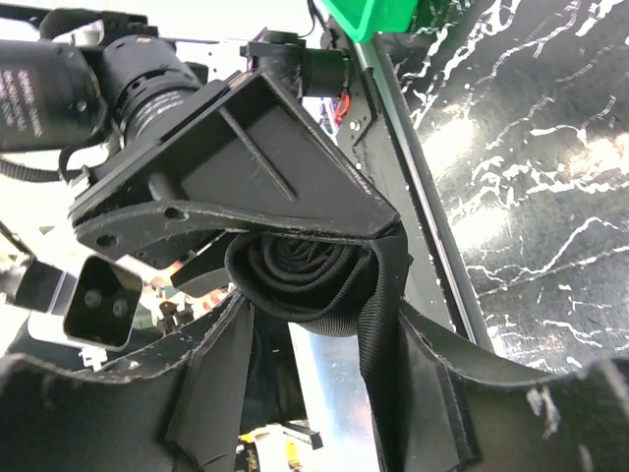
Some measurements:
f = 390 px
**Question:** Does the gap between the lens and the point at (163, 102) exceed 30 centimeters?
**Answer:** no

**Question:** Depth-wise, the point at (259, 232) or the point at (614, 290): which comes first?
**Answer:** the point at (259, 232)

**Question:** Give me the range from the camera to the point at (488, 77). I need it in cm.
**Answer:** approximately 32.6 centimeters

**Question:** Compared to the point at (173, 407), how much farther from the lens is the point at (570, 259) (cm)?
**Answer:** approximately 21.1 centimeters

**Question:** distance camera the point at (409, 127)
I need it in cm.
**Answer:** approximately 43.3 centimeters

**Question:** What's the distance between the point at (259, 232) and the point at (173, 407) (cm)?
**Answer:** approximately 8.1 centimeters

